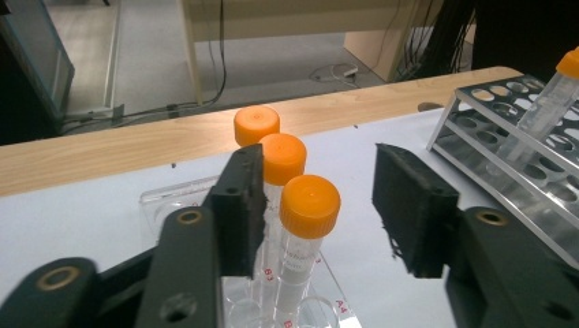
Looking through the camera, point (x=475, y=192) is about 27.5 centimeters away.
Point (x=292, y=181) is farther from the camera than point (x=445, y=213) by 3.3 centimeters.
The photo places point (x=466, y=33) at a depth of 129.0 centimeters.
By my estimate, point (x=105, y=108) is 147.0 centimeters from the camera.
